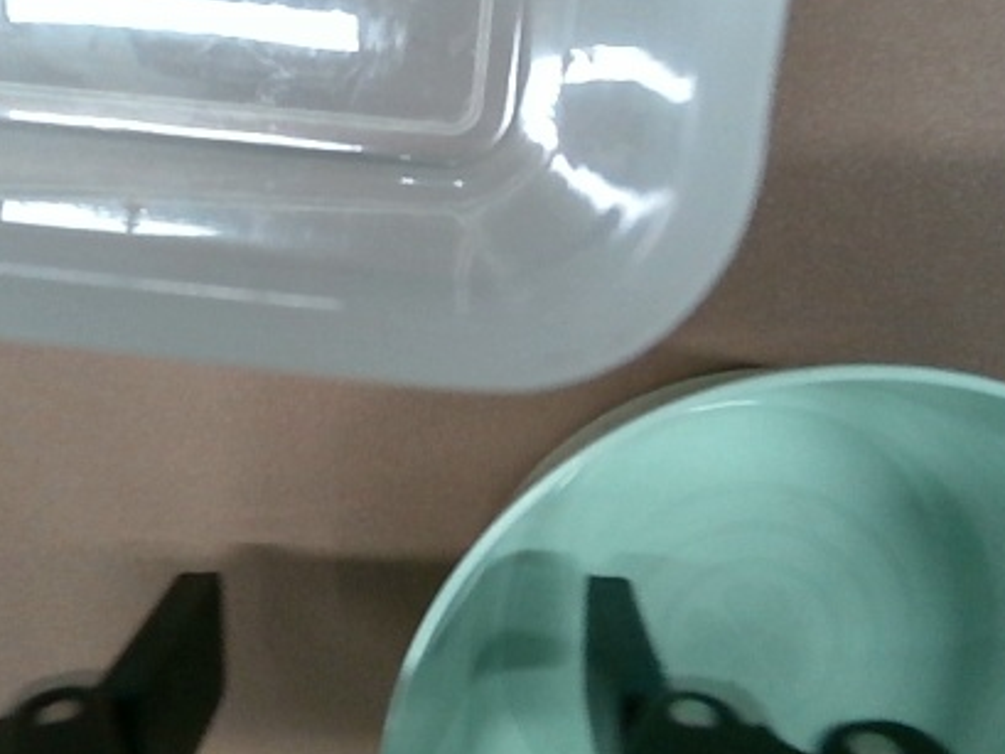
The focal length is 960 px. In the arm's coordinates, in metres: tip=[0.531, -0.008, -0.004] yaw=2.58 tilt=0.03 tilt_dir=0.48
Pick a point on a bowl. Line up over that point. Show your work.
Bowl: pixel (848, 583)
Spot straight below the gripper: (400, 657)
Gap right in the image ~ 0.077 m
Gap up in the image ~ 0.012 m
Image right, in the arm's axes = (cos(yaw), sin(yaw)) = (cos(2.58), sin(2.58)) = (-0.846, 0.533)
Image up, in the arm's axes = (-sin(yaw), cos(yaw)) = (-0.533, -0.846)
Move = gap right * image right + gap up * image up = 0.077 * (-0.846, 0.533) + 0.012 * (-0.533, -0.846) = (-0.072, 0.031) m
New position = tip + move = (0.531, -0.008) + (-0.072, 0.031) = (0.459, 0.023) m
Length of the move = sqrt((-0.072)**2 + 0.031**2) = 0.078 m
Lined up before the move (within 0.02 m)? 0.078 >= 0.02, so no
